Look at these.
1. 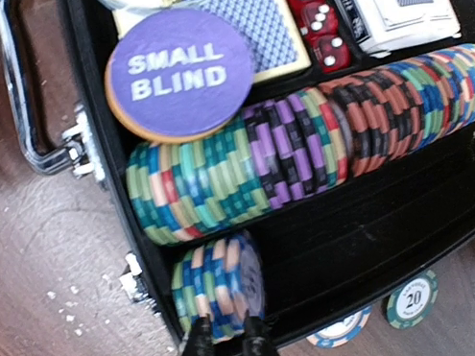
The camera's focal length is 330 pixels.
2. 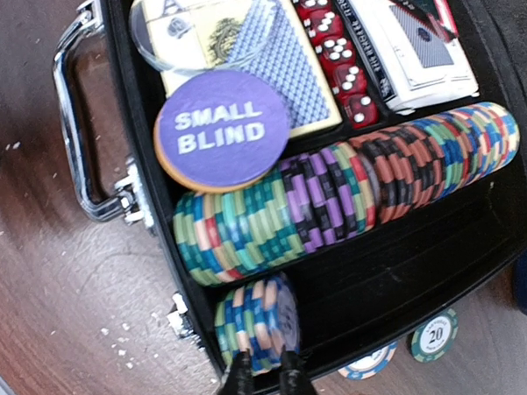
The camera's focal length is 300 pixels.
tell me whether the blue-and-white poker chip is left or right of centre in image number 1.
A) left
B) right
B) right
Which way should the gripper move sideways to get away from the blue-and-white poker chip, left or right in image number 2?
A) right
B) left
B) left
